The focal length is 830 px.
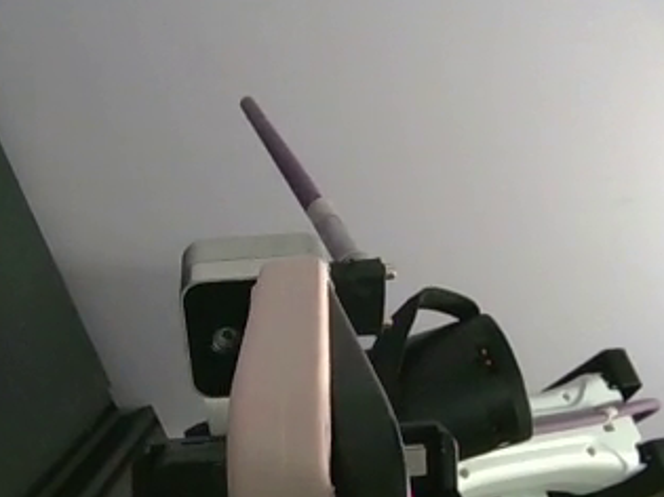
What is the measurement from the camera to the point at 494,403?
33.3 centimetres

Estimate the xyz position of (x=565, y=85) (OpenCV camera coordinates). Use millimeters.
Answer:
(210, -147, 770)

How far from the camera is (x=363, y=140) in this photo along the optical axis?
787 mm

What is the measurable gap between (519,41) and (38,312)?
1.594ft

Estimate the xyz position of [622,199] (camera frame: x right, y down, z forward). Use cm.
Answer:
(26.6, -4.5, 78.2)

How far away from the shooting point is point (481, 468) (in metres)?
0.439

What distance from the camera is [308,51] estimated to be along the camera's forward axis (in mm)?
779

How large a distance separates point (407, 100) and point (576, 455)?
40.8 centimetres

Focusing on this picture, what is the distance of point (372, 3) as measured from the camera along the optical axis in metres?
0.770

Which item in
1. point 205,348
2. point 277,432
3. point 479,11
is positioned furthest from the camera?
point 479,11

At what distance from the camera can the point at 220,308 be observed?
0.224 m

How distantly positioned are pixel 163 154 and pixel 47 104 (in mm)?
123

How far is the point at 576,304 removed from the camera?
801 millimetres

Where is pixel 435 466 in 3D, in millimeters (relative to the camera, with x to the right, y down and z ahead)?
(32, 68, 259)

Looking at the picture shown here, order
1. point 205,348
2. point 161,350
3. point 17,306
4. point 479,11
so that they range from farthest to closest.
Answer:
point 161,350, point 479,11, point 17,306, point 205,348

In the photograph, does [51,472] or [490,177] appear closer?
[51,472]

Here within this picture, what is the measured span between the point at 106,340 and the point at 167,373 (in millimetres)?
70

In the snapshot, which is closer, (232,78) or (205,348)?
(205,348)

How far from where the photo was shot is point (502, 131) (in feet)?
2.556

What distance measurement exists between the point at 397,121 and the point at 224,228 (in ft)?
0.633

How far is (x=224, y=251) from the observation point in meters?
0.233

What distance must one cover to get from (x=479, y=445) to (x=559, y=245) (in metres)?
0.487

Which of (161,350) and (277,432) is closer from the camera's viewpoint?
(277,432)
